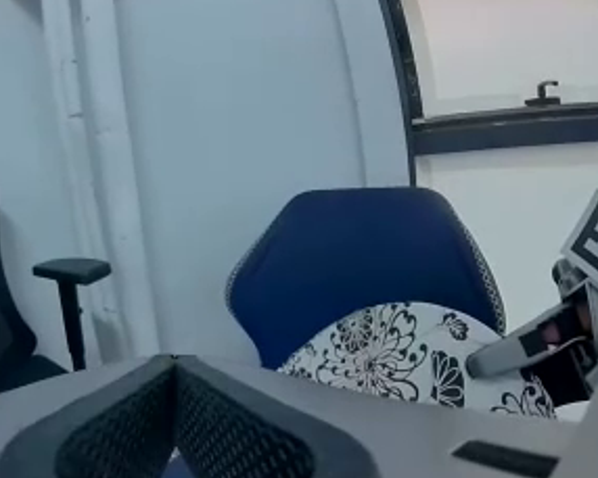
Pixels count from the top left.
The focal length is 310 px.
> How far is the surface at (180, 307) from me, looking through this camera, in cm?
96.8cm from the camera.
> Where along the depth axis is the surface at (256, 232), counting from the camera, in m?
0.832m, roughly.
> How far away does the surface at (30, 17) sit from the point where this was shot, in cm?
Around 68.1cm.
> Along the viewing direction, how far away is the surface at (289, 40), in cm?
About 67.6cm from the camera.
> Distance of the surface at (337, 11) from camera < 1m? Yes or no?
Yes.
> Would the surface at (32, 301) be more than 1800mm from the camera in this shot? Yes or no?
No.
